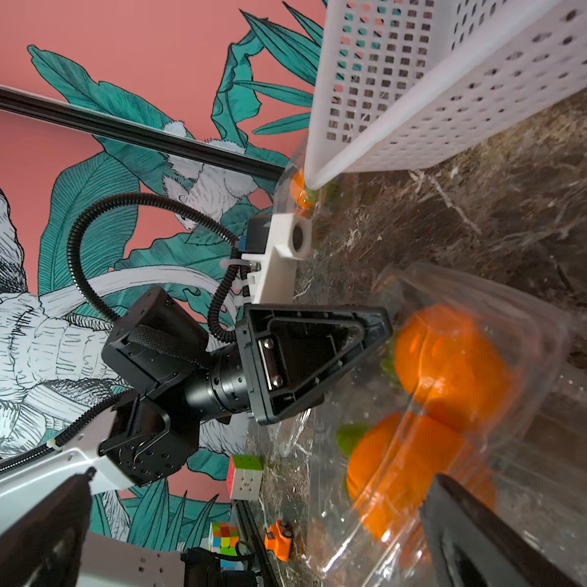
the white perforated basket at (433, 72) z distance from camera = 6 in
up-down alignment to the white perforated basket, tool frame = Up by 4 in
the white perforated basket left-right offset relative to the gripper = Right by 3 in
